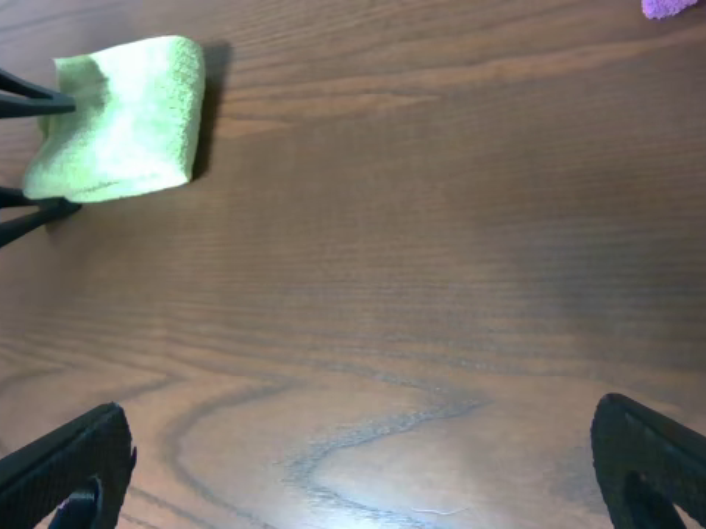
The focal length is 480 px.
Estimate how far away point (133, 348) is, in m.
0.336
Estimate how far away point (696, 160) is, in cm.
22.6
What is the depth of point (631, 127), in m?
0.243
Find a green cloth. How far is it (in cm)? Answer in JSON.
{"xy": [121, 146], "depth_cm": 35.6}
